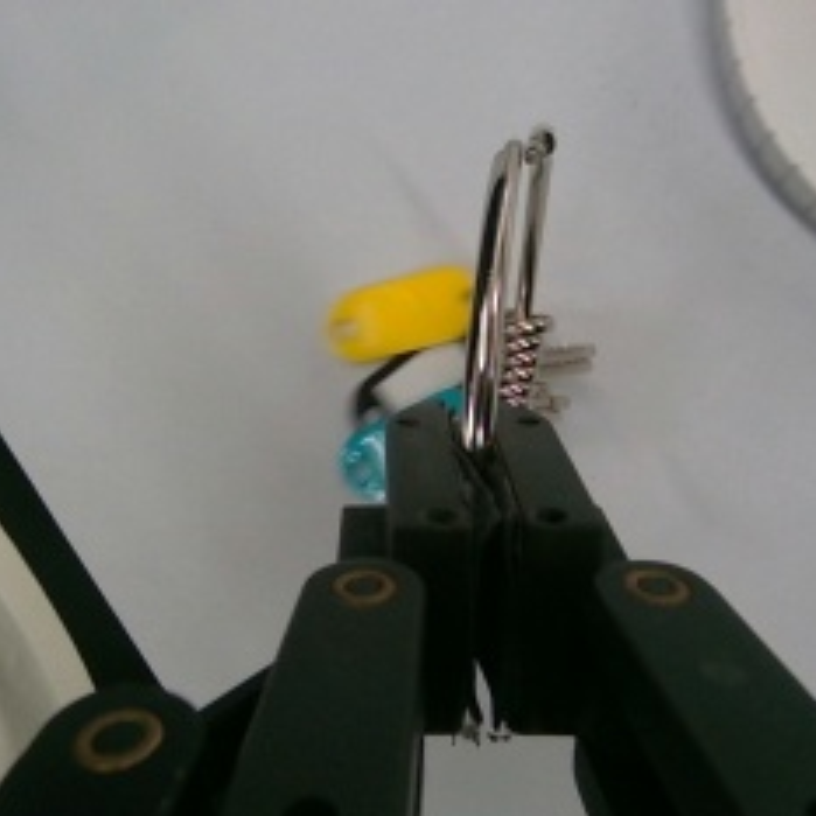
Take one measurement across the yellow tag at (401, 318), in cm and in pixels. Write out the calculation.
True size: about 2.2 cm
Opposite edges: (391, 276), (409, 351)
Apparent size = sqrt((409 - 391)^2 + (351 - 276)^2) = 77 px
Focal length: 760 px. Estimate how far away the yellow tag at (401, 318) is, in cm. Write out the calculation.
Distance from the camera = focal length * true size / apparent size = 760 * 2.2 / 77 = 21.7 cm
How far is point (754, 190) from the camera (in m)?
0.199
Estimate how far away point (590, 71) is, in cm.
20.9
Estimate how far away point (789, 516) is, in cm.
20.1
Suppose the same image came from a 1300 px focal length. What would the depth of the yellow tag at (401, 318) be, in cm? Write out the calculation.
Distance from the camera = focal length * true size / apparent size = 1300 * 2.2 / 77 = 37.1 cm
